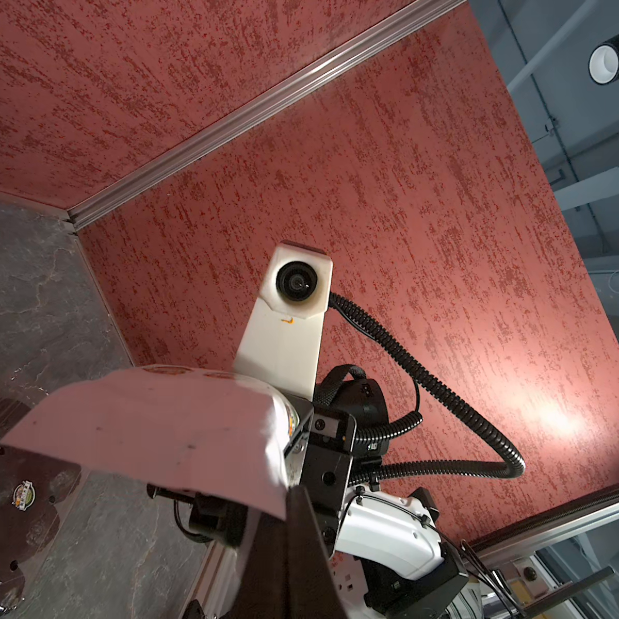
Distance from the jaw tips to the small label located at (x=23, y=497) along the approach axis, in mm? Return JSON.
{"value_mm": 160}
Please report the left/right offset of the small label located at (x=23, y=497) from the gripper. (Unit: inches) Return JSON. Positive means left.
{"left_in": 10.0}
